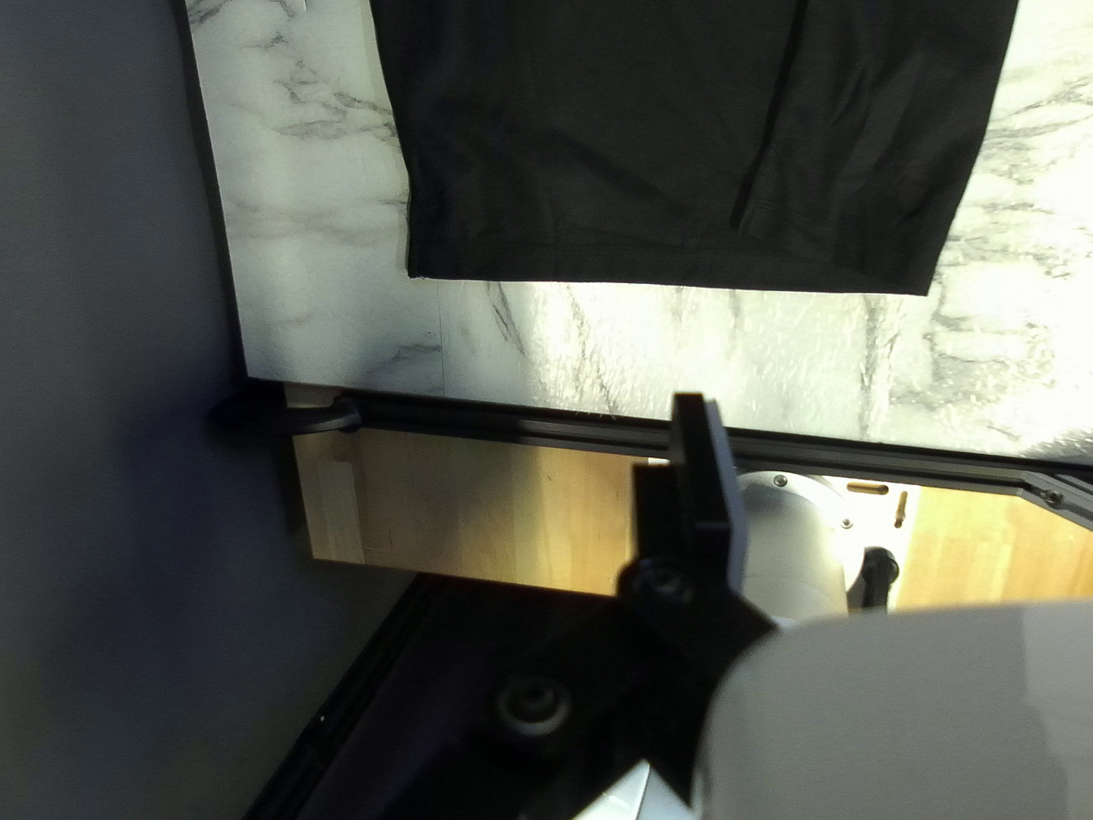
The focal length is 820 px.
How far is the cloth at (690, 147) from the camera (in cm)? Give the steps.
Physical span ≈ 34.6 cm
Edges: (402, 147), (978, 147)
Span in the image = 978 - 402 = 576 px
Depth = focal length · physical span / span in the image = 820 · 34.6 / 576 = 49.3 cm
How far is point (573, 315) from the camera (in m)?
0.557
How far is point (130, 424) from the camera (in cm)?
53.2
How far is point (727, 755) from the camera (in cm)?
6.9
